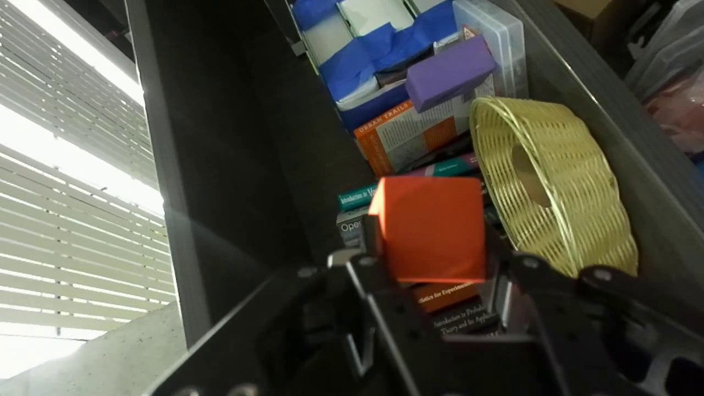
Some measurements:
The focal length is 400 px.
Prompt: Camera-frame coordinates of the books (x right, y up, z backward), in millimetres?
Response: (118, -134, -444)

